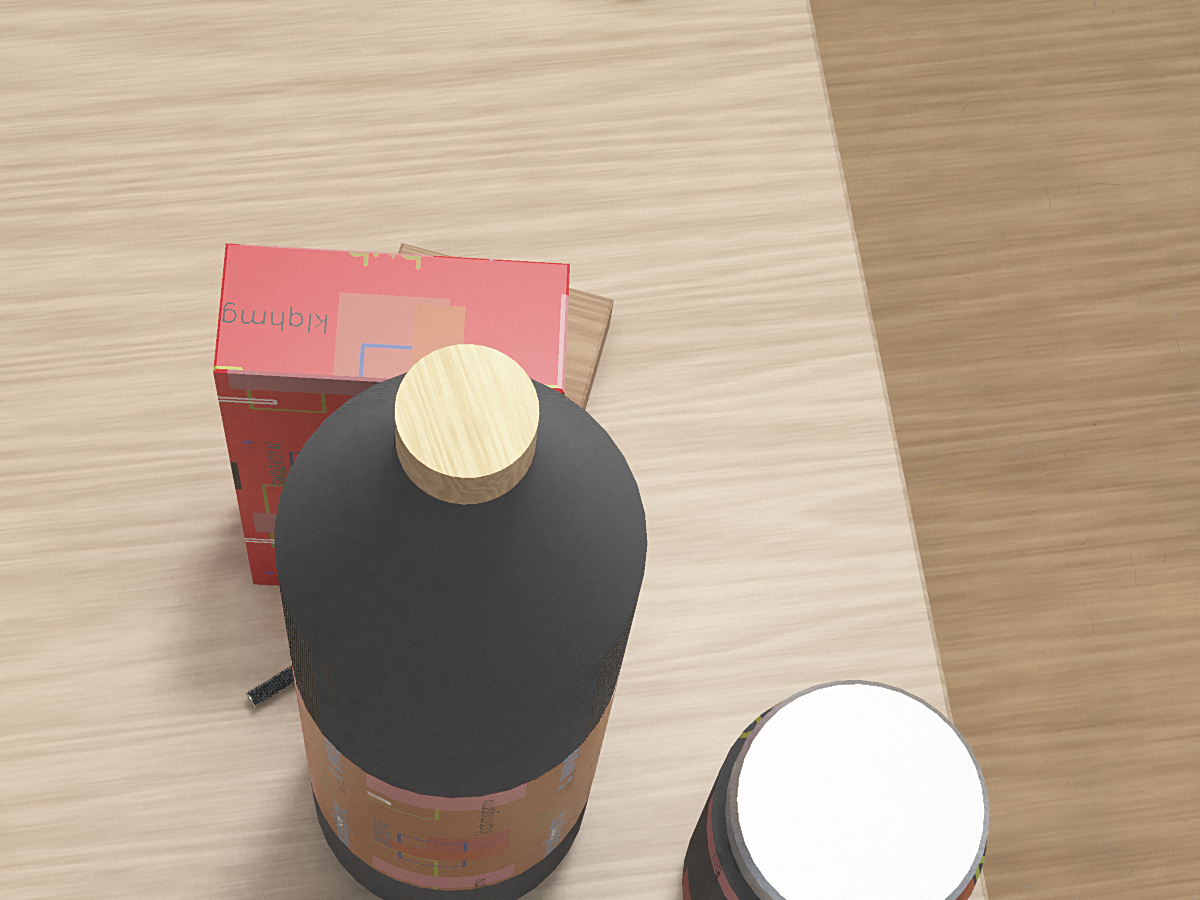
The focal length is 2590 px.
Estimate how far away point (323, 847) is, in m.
0.817
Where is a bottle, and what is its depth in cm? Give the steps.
Position in the image: (457, 622)
Opposite edges: (285, 622), (631, 622)
Span in the image = 631 - 285 = 346 px
True span ~ 8.1 cm
Distance from the camera = focal length * true span / span in the image = 2590 * 8.1 / 346 = 60.6 cm
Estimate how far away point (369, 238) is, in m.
0.895
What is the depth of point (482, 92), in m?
0.919
